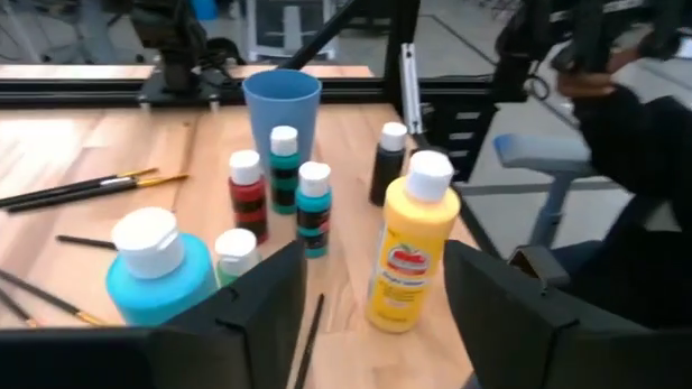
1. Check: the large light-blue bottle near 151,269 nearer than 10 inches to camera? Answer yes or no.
yes
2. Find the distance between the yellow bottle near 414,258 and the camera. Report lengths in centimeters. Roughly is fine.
about 25 centimeters
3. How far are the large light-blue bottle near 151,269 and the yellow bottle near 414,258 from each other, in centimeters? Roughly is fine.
about 16 centimeters
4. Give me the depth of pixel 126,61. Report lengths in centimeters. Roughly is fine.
about 268 centimeters
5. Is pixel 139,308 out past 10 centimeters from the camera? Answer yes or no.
yes
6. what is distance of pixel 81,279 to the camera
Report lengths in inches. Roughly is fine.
about 13 inches
